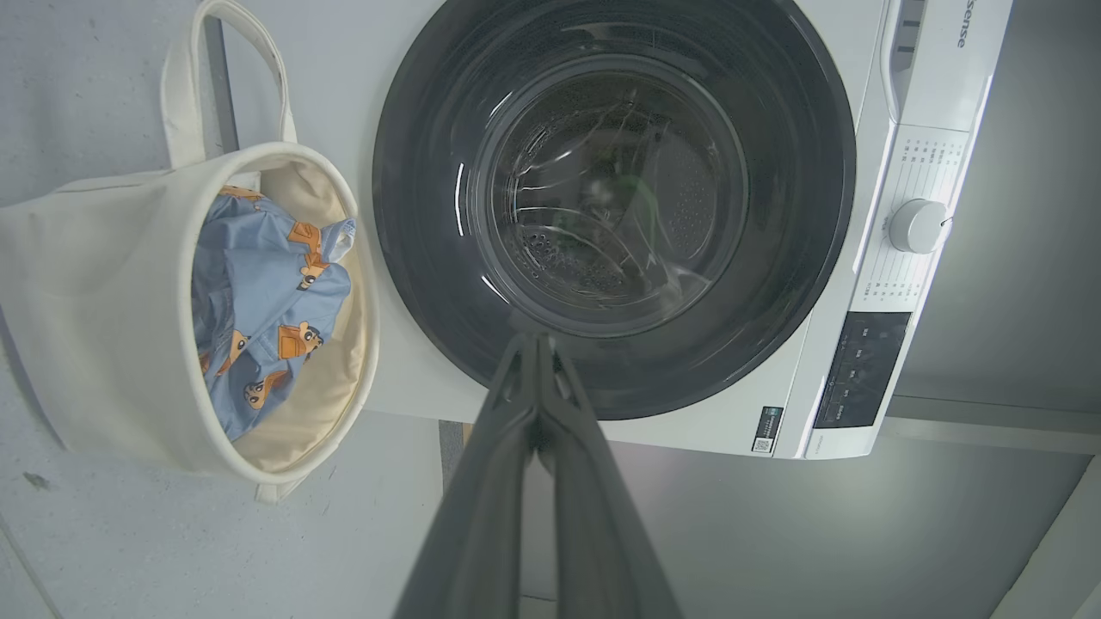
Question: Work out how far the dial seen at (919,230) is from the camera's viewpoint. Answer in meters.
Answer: I'd estimate 0.444 m.

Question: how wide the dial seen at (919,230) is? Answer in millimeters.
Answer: Roughly 62 mm.

